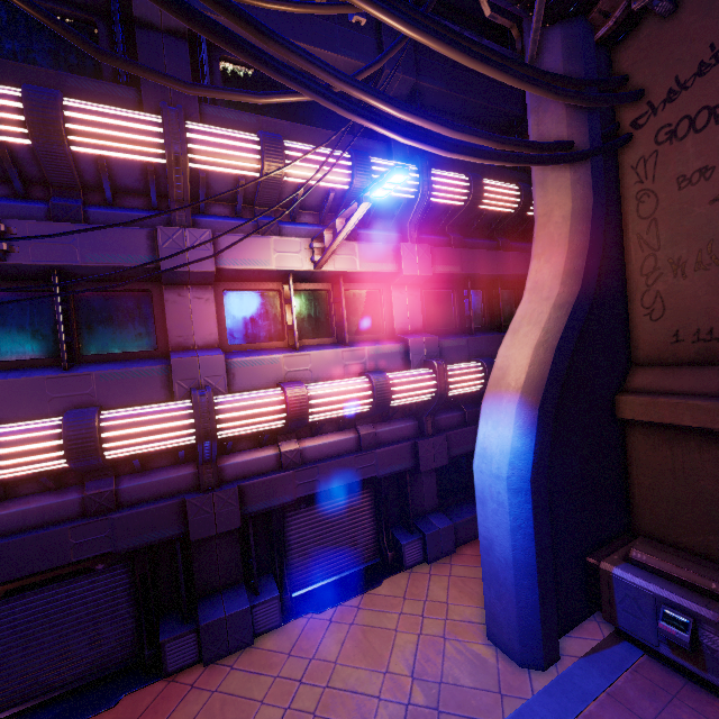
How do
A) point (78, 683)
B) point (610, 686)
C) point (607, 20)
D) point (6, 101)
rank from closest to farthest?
point (6, 101) → point (610, 686) → point (78, 683) → point (607, 20)

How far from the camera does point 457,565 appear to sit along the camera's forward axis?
851 cm

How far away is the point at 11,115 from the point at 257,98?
3455 millimetres

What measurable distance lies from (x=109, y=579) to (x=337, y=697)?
14.2 ft

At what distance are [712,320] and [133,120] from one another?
1020cm

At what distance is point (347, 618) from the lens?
23.5ft

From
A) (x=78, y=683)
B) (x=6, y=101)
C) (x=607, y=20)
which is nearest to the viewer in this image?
(x=6, y=101)

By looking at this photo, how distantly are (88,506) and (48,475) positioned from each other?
0.77 meters

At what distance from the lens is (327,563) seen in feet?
26.9

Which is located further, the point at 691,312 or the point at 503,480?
the point at 691,312

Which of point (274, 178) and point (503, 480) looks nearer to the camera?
point (503, 480)

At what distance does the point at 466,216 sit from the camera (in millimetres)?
9461

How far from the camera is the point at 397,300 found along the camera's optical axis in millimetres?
8984

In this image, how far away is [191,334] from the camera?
22.3 ft

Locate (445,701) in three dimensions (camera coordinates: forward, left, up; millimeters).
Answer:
(5336, -1276, -5077)

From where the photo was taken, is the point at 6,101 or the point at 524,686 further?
the point at 524,686

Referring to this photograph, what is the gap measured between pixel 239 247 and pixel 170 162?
1672 millimetres

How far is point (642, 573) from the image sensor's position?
230 inches

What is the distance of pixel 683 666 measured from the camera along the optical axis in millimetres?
5391

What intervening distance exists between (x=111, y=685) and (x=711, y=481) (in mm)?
10803

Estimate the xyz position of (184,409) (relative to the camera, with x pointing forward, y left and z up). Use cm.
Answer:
(590, 287, -82)

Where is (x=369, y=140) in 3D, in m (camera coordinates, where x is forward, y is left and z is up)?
(8.20, -0.22, 4.98)

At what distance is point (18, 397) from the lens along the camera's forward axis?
5.33m
